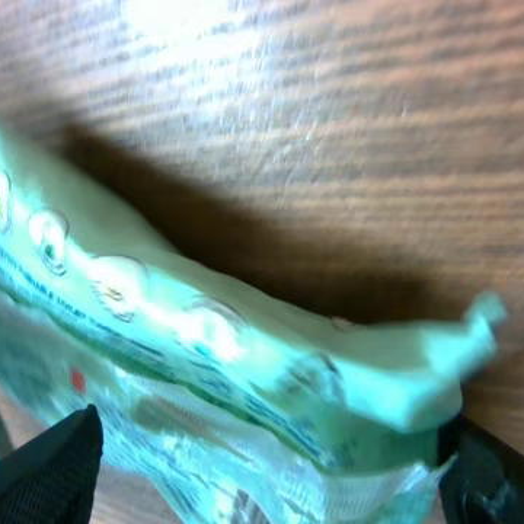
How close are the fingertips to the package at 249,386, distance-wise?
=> approx 1.9 centimeters
